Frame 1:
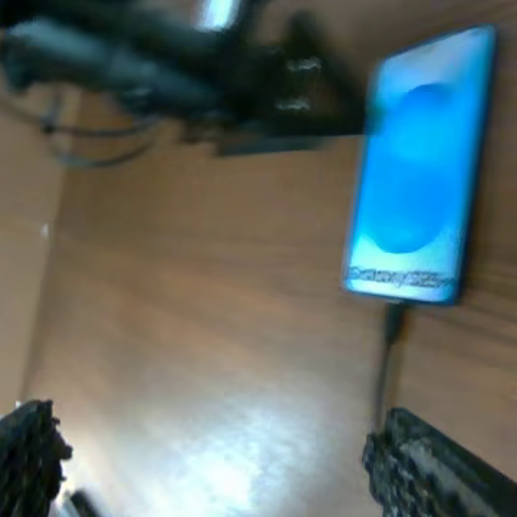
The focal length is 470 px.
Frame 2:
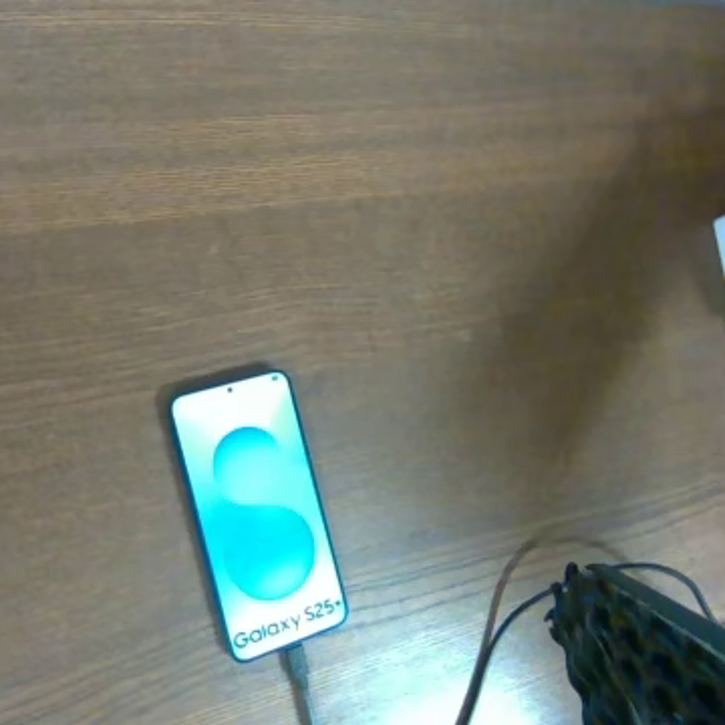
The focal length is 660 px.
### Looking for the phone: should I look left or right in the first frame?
right

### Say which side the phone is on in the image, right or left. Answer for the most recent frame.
left

